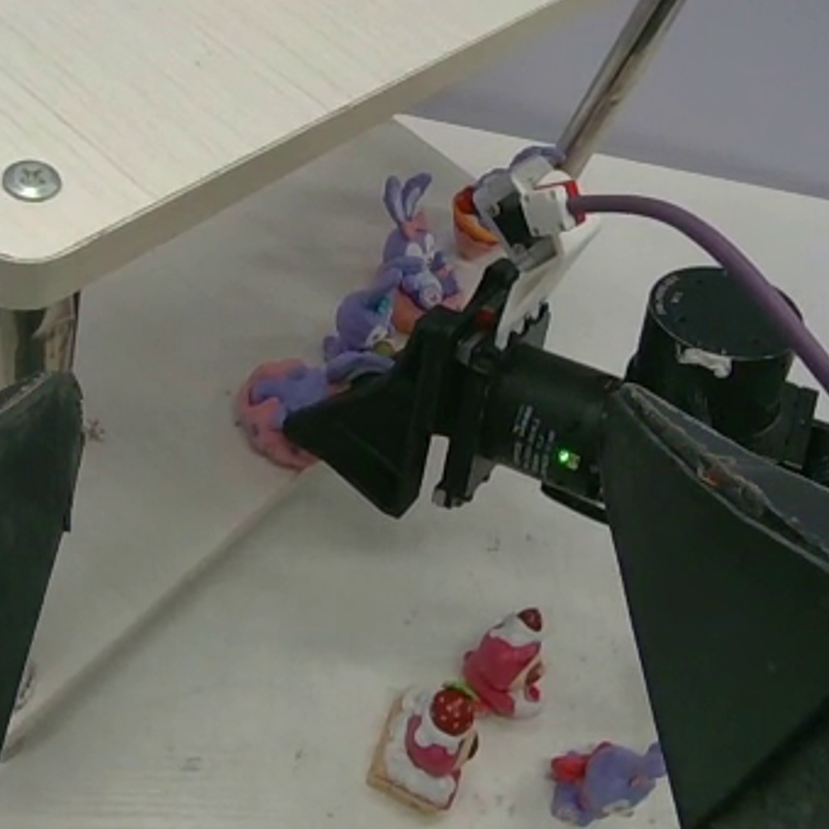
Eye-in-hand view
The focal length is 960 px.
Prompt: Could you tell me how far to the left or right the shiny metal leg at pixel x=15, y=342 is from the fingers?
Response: Left by 7.9 cm

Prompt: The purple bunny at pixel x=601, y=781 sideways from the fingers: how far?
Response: Right by 11.8 cm

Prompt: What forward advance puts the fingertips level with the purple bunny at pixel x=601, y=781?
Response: 3.0 cm

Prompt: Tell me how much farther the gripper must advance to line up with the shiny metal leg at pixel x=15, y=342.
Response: 5.1 cm

